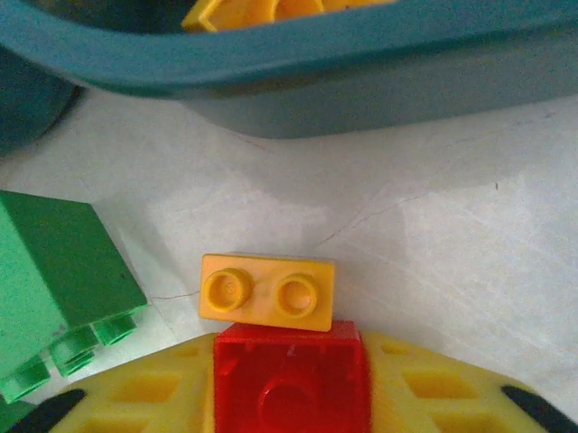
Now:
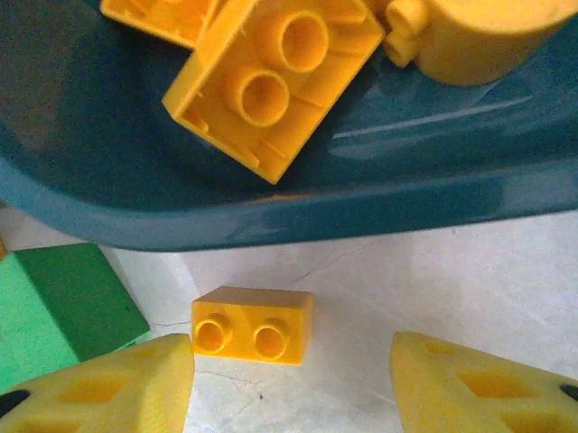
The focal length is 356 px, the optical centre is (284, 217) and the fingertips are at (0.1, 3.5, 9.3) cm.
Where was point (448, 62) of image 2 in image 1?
out of view
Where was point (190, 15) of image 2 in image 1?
out of view
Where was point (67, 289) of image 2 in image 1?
[55, 241]
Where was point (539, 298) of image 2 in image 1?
out of view
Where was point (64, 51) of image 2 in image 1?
out of view
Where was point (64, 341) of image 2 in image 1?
[52, 301]
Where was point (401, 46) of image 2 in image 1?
out of view
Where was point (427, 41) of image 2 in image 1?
out of view
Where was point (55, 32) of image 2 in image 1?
out of view
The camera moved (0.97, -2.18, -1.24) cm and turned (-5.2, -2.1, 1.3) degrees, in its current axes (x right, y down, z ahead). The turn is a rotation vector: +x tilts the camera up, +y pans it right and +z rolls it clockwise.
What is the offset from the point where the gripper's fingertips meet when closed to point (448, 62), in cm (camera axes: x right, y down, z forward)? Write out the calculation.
Same point in image 1: out of view, so can't triangulate
Estimated depth ≈ 8.7 cm
Right of the camera = (x − centre x) × depth / focal length = (448 − 284) × 8.7 / 356 = 4.0 cm
Down from the camera = (y − centre y) × depth / focal length = (62 − 217) × 8.7 / 356 = -3.8 cm
From the fingertips = (right, down, depth) − fingertips = (4.0, -3.8, 8.7) − (0.1, 3.5, 9.3) = (3.9, -7.3, -0.6) cm
Would closing now pinch that exact spot? no
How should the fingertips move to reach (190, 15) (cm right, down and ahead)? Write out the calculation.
Same point in image 1: out of view, so can't triangulate
Estimated depth ≈ 9.3 cm
Right of the camera = (x − centre x) × depth / focal length = (190 − 284) × 9.3 / 356 = -2.5 cm
Down from the camera = (y − centre y) × depth / focal length = (15 − 217) × 9.3 / 356 = -5.3 cm
From the fingertips = (right, down, depth) − fingertips = (-2.5, -5.3, 9.3) − (0.1, 3.5, 9.3) = (-2.6, -8.8, 0.0) cm
Would closing now pinch that exact spot? no
